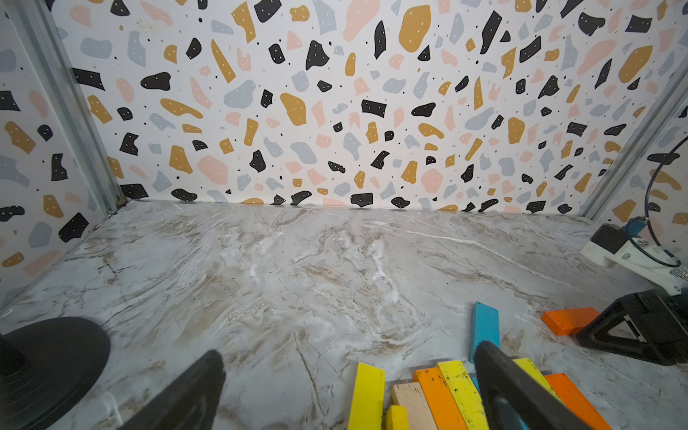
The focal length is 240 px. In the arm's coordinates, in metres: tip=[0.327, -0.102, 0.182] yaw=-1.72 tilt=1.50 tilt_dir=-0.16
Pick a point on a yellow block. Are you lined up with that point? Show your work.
Yellow block: at (369, 388)
Spot straight below the gripper: below the picture
Error right in the picture ≈ 0.047 m
Error up in the picture ≈ 0.071 m
Picture right, in the arm's axes = (cos(yaw), sin(yaw)) = (cos(-1.72), sin(-1.72)) = (-0.149, -0.989)
Picture up, in the arm's axes = (-sin(yaw), cos(yaw)) = (0.989, -0.149)
Move = error right × picture right + error up × picture up = 0.047 × (-0.149, -0.989) + 0.071 × (0.989, -0.149) = (0.063, -0.057) m
Target = tip + move = (0.327, -0.102) + (0.063, -0.057) = (0.390, -0.159) m
Distance to move = √(0.063² + (-0.057)²) = 0.085 m
Lined up (within 0.02 m)? 0.085 ≥ 0.02, so no
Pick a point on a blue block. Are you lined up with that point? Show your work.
Blue block: at (486, 315)
Spot straight below the gripper: below the picture
Error right in the picture ≈ 0.219 m
Error up in the picture ≈ 0.165 m
Picture right, in the arm's axes = (cos(yaw), sin(yaw)) = (cos(-1.72), sin(-1.72)) = (-0.149, -0.989)
Picture up, in the arm's axes = (-sin(yaw), cos(yaw)) = (0.989, -0.149)
Move = error right × picture right + error up × picture up = 0.219 × (-0.149, -0.989) + 0.165 × (0.989, -0.149) = (0.131, -0.241) m
Target = tip + move = (0.327, -0.102) + (0.131, -0.241) = (0.458, -0.343) m
Distance to move = √(0.131² + (-0.241)²) = 0.274 m
Lined up (within 0.02 m)? 0.274 ≥ 0.02, so no
